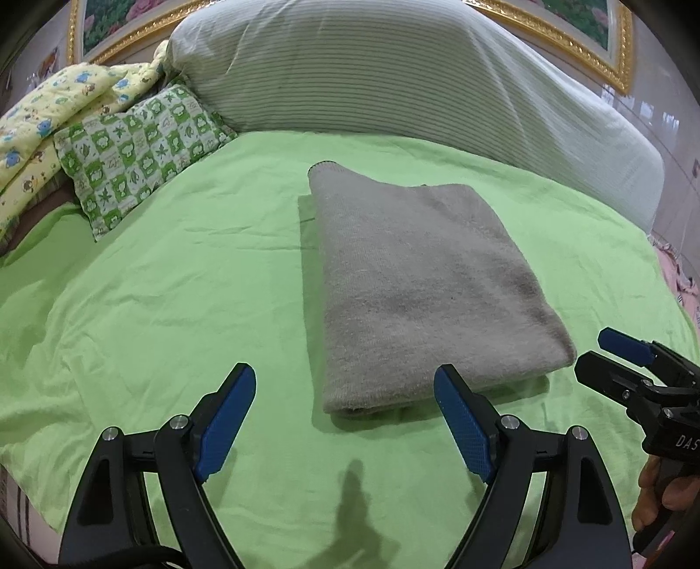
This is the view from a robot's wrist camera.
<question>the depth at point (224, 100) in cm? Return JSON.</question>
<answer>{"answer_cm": 43}</answer>
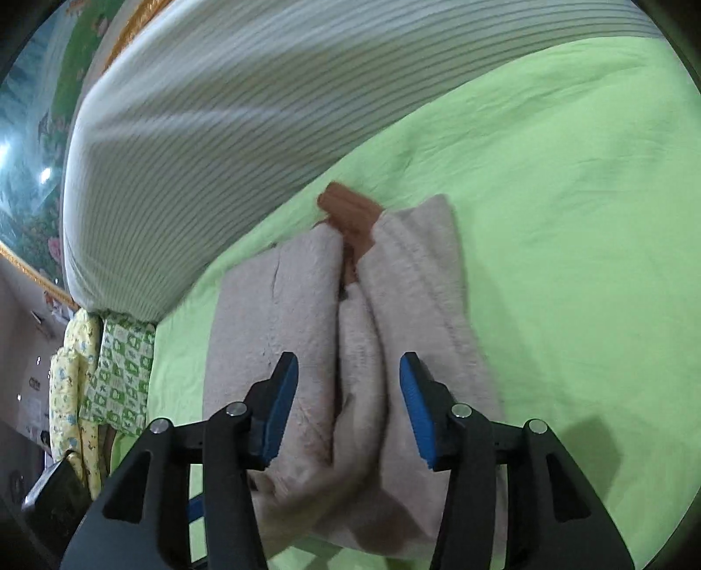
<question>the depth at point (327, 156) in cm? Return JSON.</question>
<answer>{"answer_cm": 26}</answer>
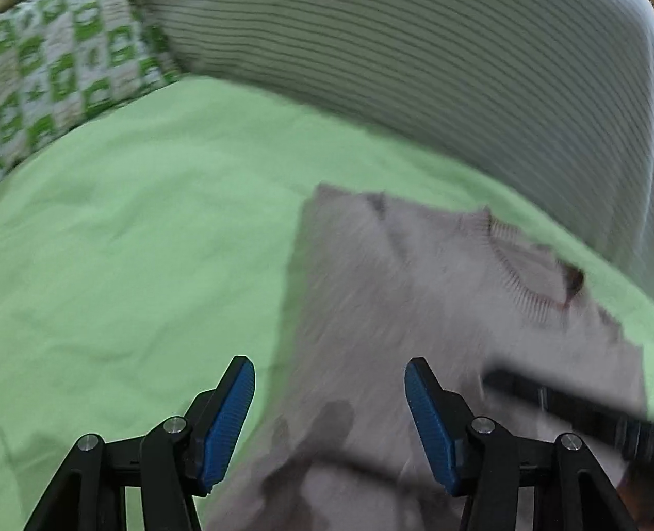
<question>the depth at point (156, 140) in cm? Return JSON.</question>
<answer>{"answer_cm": 25}</answer>
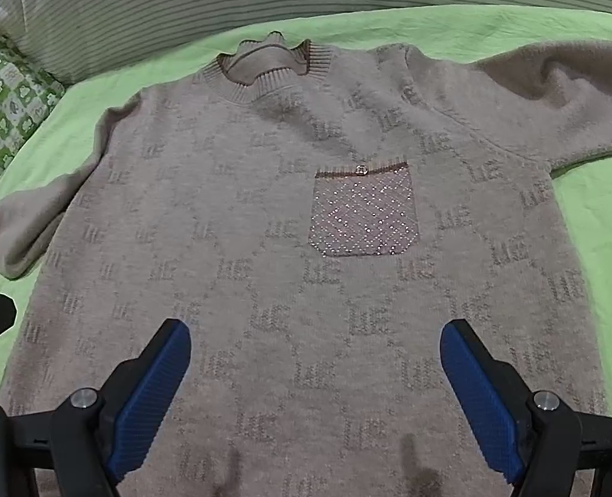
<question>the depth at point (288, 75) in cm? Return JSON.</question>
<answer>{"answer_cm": 35}</answer>
